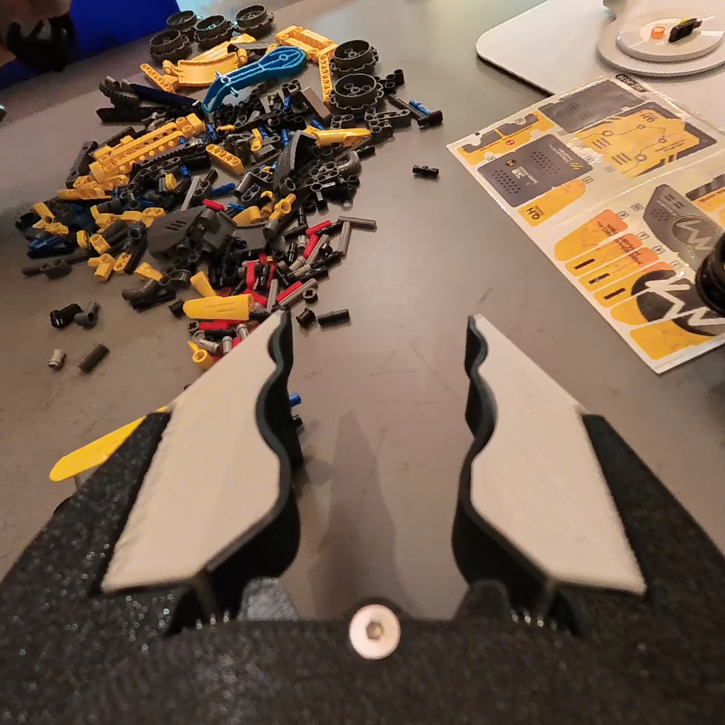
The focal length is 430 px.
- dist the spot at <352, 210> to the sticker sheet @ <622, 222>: 5.9 in.
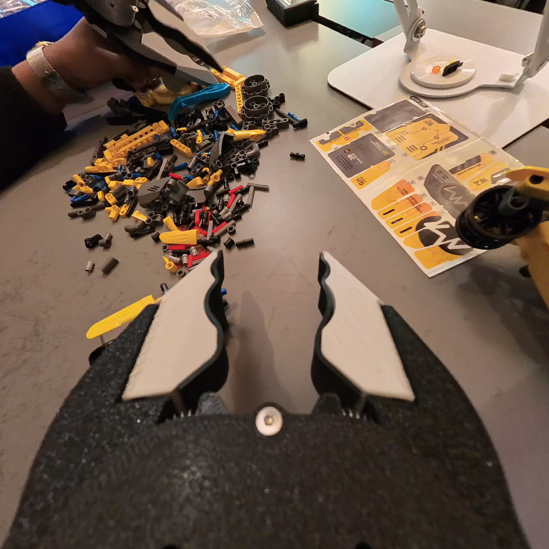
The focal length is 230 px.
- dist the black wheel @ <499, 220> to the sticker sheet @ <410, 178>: 4.0 in.
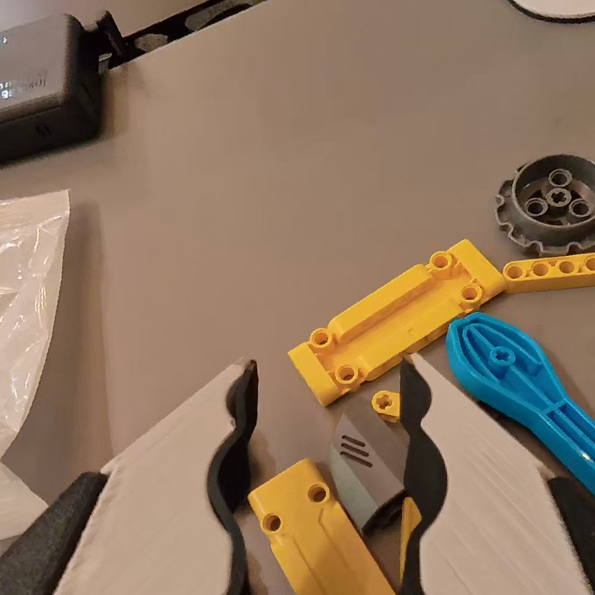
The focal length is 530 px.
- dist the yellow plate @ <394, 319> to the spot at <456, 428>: 3.2 in.
